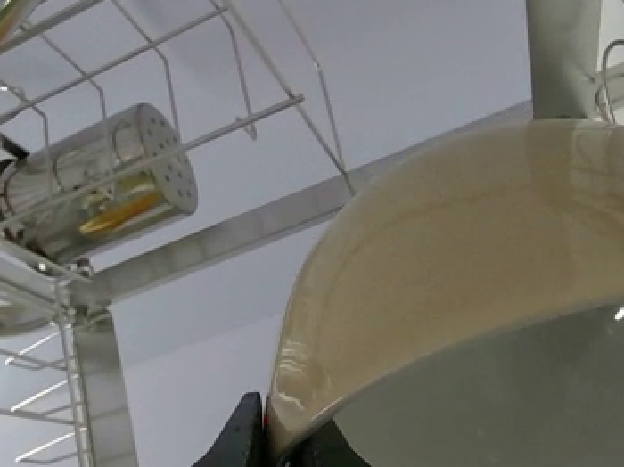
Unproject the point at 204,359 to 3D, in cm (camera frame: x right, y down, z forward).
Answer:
(-14.4, 16.7, 91.7)

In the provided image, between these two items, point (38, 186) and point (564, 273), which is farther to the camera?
point (38, 186)

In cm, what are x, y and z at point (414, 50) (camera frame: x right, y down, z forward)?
(7.1, -12.6, 50.5)

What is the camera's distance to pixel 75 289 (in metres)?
0.413

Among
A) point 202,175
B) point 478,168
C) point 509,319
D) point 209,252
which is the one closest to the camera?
point 509,319

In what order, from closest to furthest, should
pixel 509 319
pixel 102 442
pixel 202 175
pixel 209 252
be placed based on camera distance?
pixel 509 319 → pixel 102 442 → pixel 209 252 → pixel 202 175

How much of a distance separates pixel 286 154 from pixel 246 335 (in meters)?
0.391

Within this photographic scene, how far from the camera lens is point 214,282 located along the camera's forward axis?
0.769 meters

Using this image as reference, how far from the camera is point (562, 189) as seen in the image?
115 millimetres

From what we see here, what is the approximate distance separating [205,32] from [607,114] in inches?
8.75

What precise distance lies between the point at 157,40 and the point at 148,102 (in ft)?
0.213

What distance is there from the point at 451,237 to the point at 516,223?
10 mm

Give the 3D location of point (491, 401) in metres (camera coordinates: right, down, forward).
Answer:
(0.049, 0.046, 0.190)

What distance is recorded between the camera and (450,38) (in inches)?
19.78

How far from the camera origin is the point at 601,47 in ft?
1.033

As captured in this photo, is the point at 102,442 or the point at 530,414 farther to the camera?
the point at 102,442

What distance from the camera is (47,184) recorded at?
395 millimetres

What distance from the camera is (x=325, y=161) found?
0.600 metres

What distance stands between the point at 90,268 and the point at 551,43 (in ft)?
0.927

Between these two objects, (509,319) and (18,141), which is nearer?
(509,319)

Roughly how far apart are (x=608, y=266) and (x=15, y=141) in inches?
15.58

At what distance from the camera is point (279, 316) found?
2.950 feet

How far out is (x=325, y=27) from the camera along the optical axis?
0.464 metres
